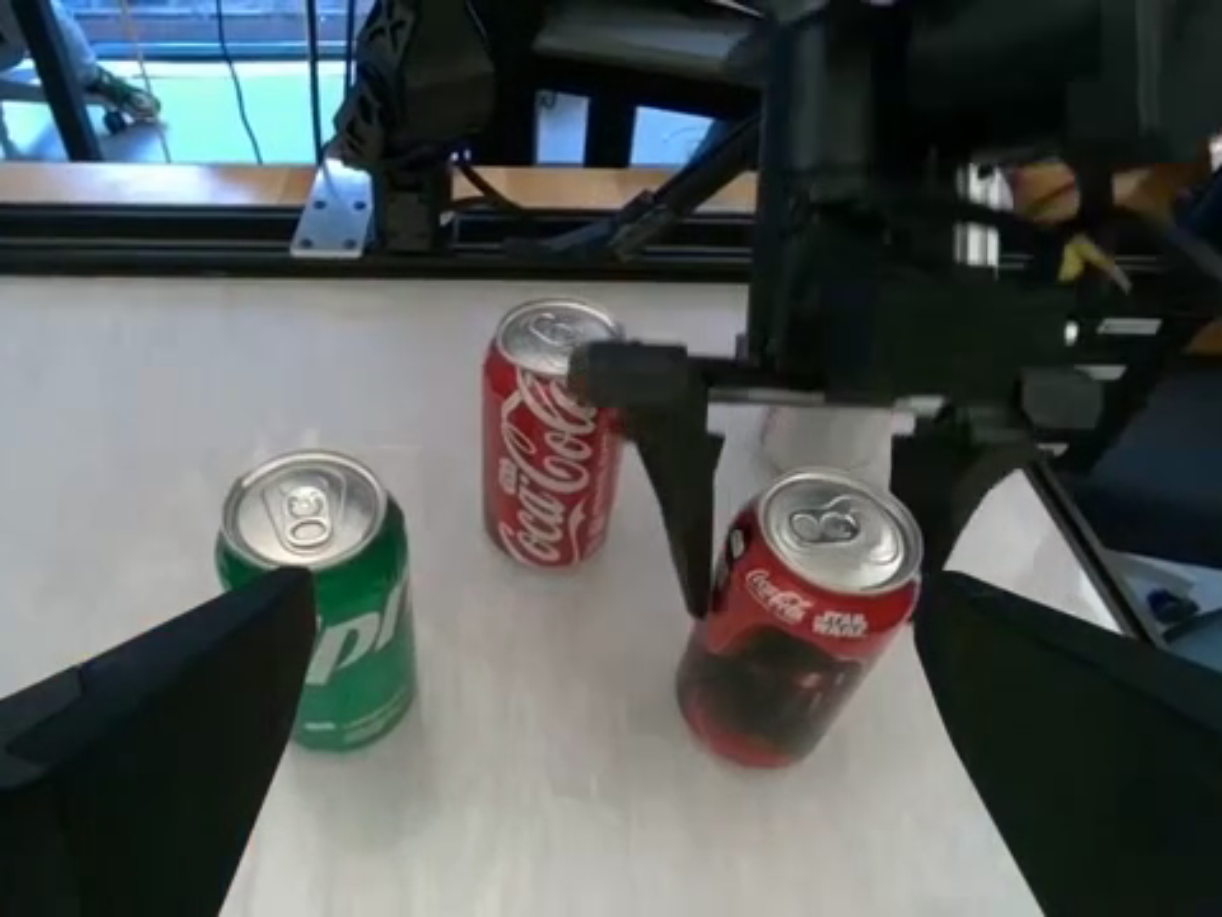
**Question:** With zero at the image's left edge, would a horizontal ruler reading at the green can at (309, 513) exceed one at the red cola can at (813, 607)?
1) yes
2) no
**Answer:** 2

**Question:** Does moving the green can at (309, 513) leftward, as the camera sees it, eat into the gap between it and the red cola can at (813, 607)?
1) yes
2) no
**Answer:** 2

